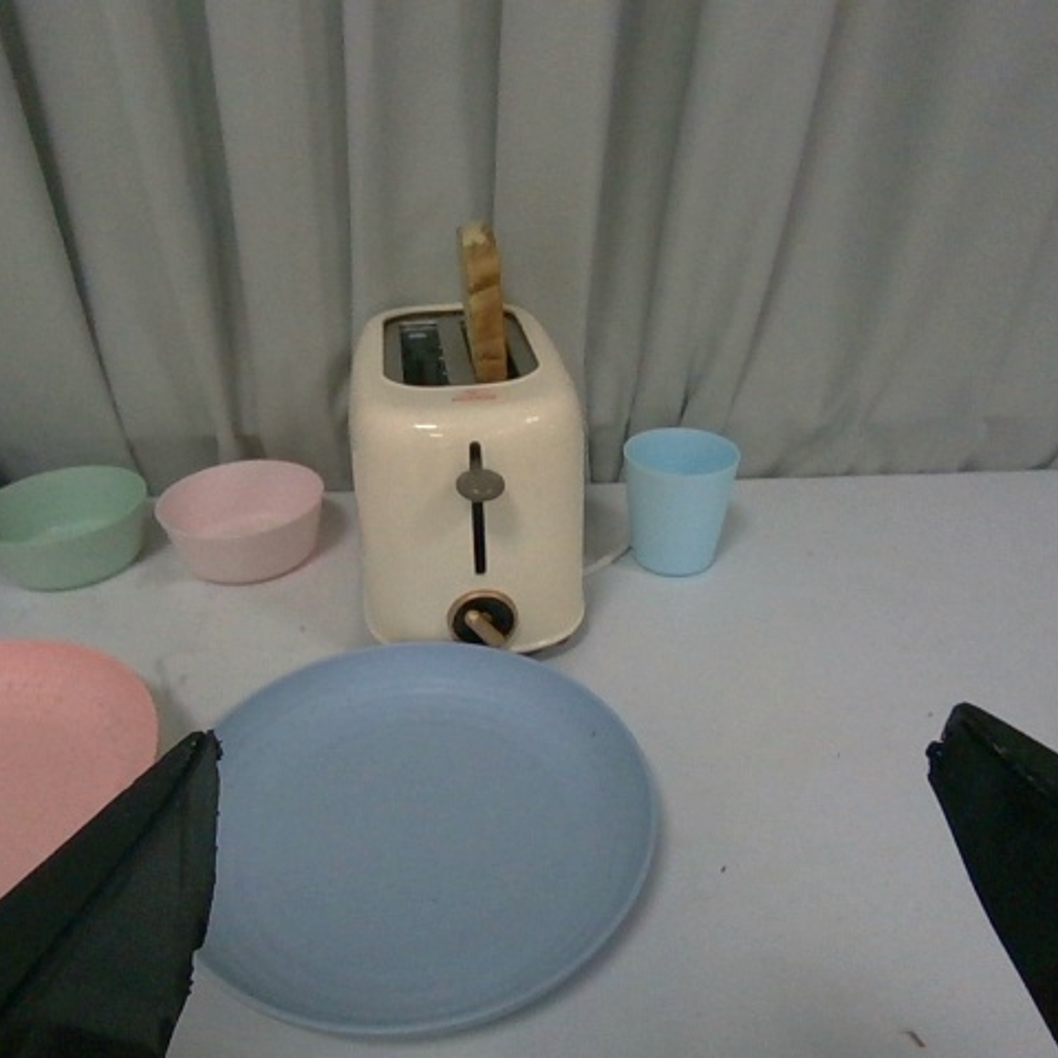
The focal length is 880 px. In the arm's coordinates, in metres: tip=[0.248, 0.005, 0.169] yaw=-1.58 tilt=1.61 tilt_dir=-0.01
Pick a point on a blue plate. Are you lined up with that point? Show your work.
Blue plate: pixel (428, 827)
Going straight down, the gripper lands: below the image
Offset right in the image: about -0.037 m
Offset up in the image: about 0.231 m
Image right, in the arm's axes = (cos(yaw), sin(yaw)) = (cos(-1.58), sin(-1.58)) = (-0.009, -1.000)
Image up, in the arm's axes = (-sin(yaw), cos(yaw)) = (1.000, -0.009)
Move = offset right * image right + offset up * image up = -0.037 * (-0.009, -1.000) + 0.231 * (1.000, -0.009) = (0.231, 0.035) m
New position = tip + move = (0.248, 0.005) + (0.231, 0.035) = (0.479, 0.040) m
Distance to move = sqrt(0.231^2 + 0.035^2) = 0.234 m
Lined up (within 0.02 m)? 0.234 >= 0.02, so no
